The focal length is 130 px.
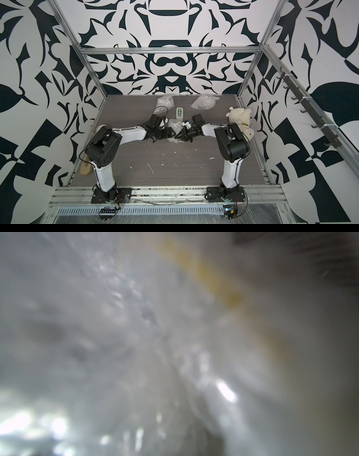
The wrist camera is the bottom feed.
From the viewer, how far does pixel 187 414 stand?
68mm

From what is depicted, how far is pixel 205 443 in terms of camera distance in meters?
0.067

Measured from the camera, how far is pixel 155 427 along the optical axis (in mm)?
67

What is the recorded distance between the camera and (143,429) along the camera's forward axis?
0.067 meters
